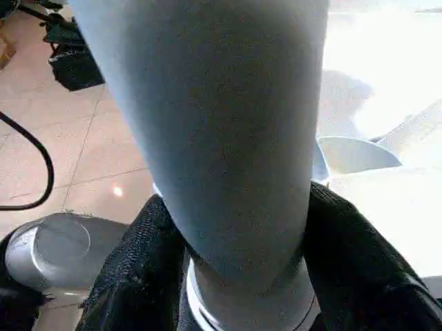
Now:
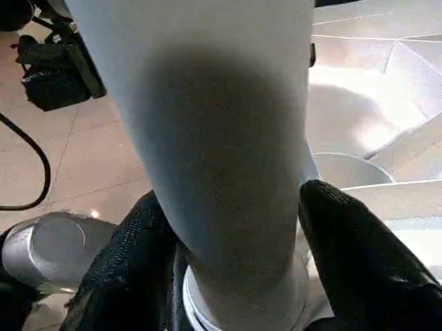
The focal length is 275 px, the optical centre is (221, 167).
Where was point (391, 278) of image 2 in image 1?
on the gripper
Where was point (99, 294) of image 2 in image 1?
on the gripper
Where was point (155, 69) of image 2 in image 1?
on the gripper
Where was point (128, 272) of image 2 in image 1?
on the gripper
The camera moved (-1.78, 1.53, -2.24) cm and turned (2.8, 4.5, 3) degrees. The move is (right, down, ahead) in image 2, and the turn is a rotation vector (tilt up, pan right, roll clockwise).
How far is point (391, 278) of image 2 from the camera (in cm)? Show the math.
Same point in image 1: it moves with the camera, so can't triangulate
Depth ≈ 6.0 cm
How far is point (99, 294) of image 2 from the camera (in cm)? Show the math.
Same point in image 1: it moves with the camera, so can't triangulate
Depth ≈ 6.2 cm
